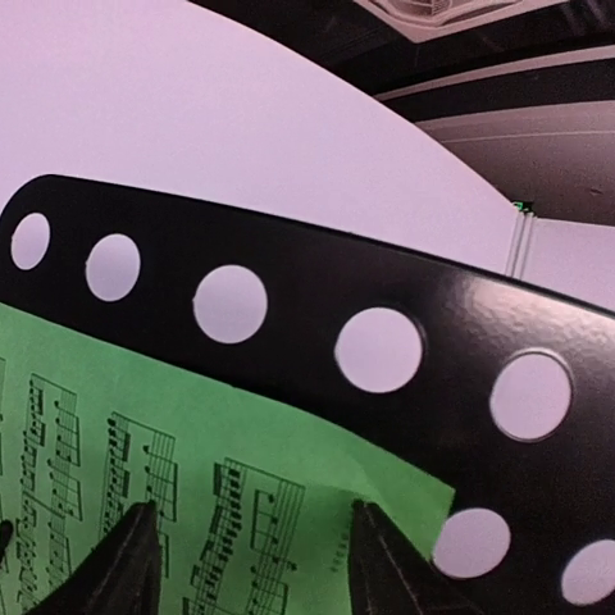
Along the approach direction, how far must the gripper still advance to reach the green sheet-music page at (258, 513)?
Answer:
8 millimetres ahead.
